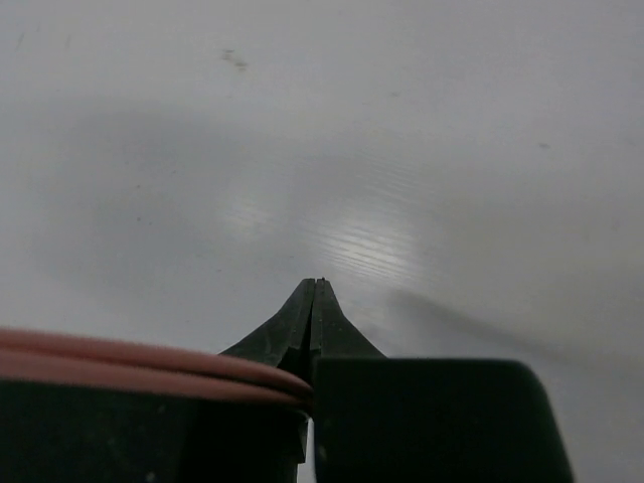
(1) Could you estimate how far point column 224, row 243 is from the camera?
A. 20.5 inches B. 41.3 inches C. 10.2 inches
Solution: C.
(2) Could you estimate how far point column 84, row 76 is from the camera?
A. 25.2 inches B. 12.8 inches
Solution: B.
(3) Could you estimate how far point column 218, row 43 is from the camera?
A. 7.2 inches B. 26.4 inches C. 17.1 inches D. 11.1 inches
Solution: D.
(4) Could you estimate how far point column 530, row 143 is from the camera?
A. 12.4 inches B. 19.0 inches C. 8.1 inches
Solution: C.
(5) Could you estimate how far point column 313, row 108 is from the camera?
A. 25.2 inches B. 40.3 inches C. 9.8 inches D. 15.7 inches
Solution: C.
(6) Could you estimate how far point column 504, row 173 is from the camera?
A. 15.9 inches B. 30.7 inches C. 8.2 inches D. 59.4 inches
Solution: C.
